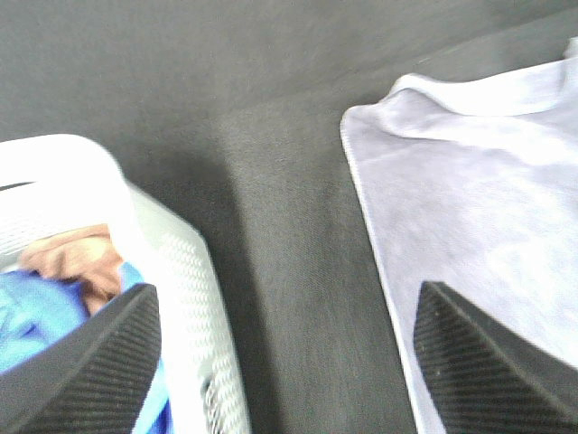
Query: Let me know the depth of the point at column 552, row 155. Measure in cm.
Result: Approx. 42.0 centimetres.
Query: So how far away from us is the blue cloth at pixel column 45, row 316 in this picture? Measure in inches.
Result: Approx. 14.1 inches.
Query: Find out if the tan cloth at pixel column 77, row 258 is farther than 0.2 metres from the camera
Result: Yes.
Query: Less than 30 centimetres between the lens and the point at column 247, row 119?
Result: No.
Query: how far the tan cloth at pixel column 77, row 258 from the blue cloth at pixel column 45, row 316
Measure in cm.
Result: Approx. 6.1 centimetres.
